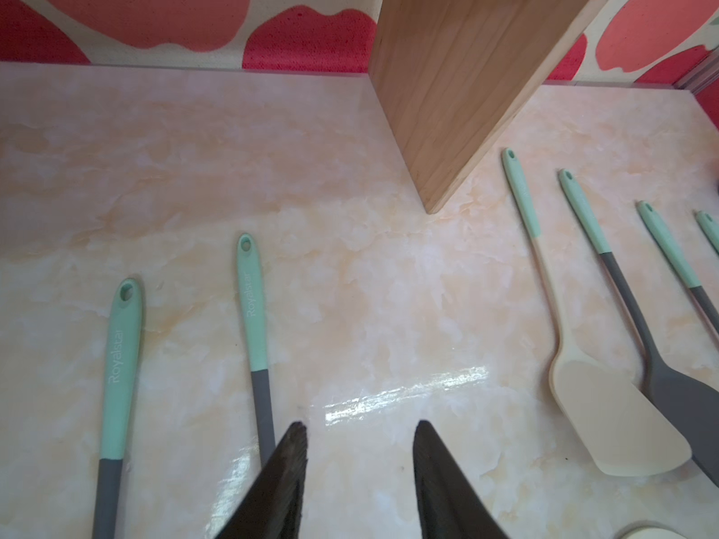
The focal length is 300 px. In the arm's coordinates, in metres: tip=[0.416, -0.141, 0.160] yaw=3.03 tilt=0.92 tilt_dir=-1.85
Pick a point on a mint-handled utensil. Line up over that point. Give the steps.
Mint-handled utensil: at (705, 418)
Going straight down, the gripper lands at: (320, 421)
Error right in the picture ≈ 0.344 m
Error up in the picture ≈ 0.000 m
Picture right, in the arm's axes = (cos(yaw), sin(yaw)) = (cos(3.03), sin(3.03)) = (-0.994, 0.111)
Picture up, in the arm's axes = (-sin(yaw), cos(yaw)) = (-0.111, -0.994)
Move = error right × picture right + error up × picture up = 0.344 × (-0.994, 0.111) + 0.000 × (-0.111, -0.994) = (-0.342, 0.038) m
Target = tip + move = (0.416, -0.141) + (-0.342, 0.038) = (0.074, -0.103) m
Length of the move = √((-0.342)² + 0.038²) = 0.344 m
Lined up to begin with (within 0.02 m)? 0.344 ≥ 0.02, so no
